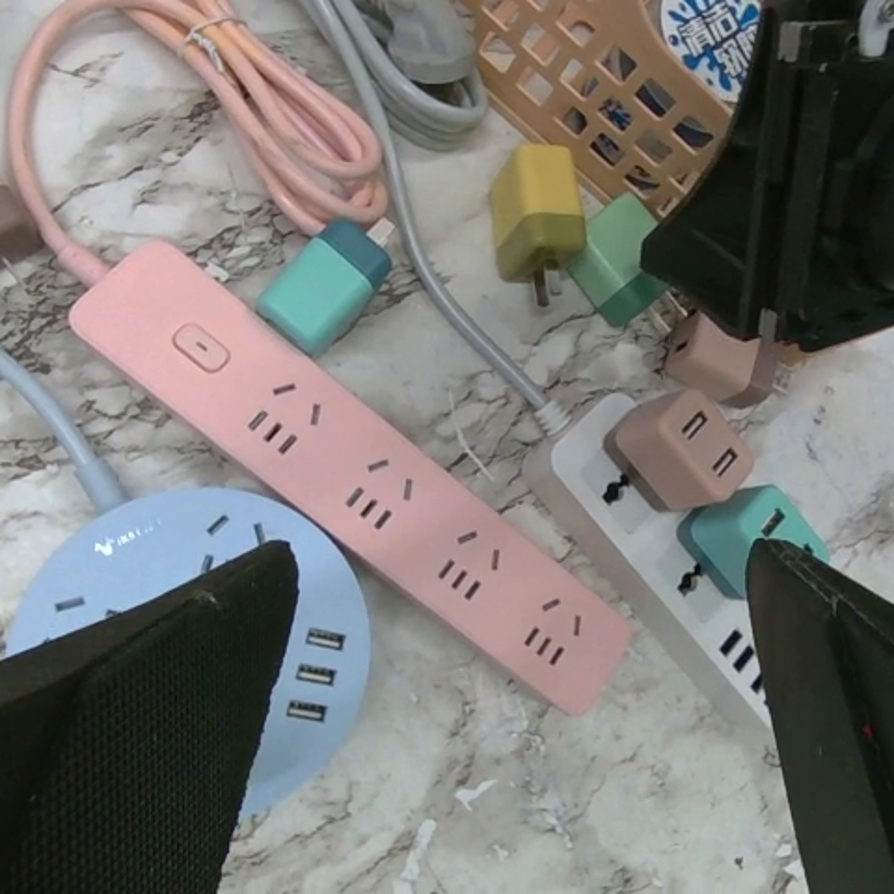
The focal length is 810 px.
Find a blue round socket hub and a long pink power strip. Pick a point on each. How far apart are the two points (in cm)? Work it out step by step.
Blue round socket hub: at (155, 544), depth ≈ 25.7 cm
Long pink power strip: at (177, 334), depth ≈ 26.9 cm
Difference across the image ≈ 6.9 cm
Depth difference = 26.9 - 25.7 = 1.2 cm
Distance = √(difference across the image² + depth difference²) = √(6.9² + 1.2²) = 7.0 cm
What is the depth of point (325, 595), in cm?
27.5
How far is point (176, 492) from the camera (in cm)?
26.1
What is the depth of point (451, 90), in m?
0.334
